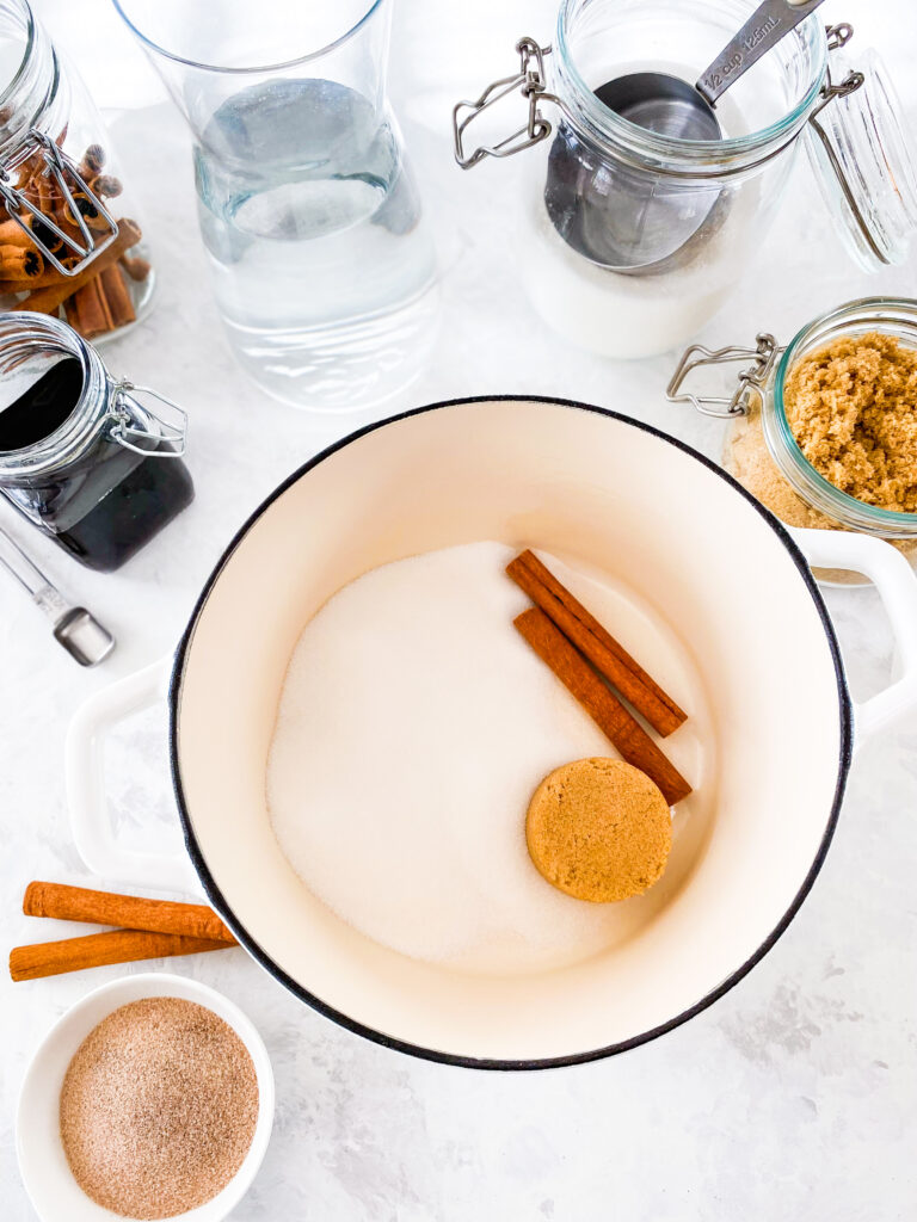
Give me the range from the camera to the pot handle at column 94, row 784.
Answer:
That's 44.9 cm.
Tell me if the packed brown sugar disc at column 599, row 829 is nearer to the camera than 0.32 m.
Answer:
no
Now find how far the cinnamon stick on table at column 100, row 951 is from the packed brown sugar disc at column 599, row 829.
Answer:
About 18.1 cm.
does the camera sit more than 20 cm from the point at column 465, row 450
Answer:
yes
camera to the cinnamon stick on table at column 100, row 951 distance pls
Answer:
51.1 cm.
